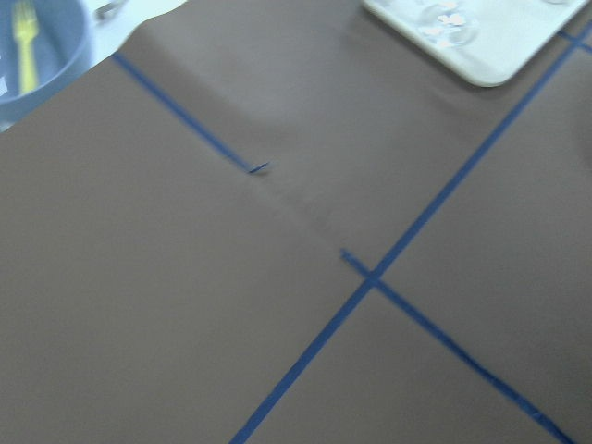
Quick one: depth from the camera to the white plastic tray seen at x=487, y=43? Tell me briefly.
Somewhere near 515 mm.
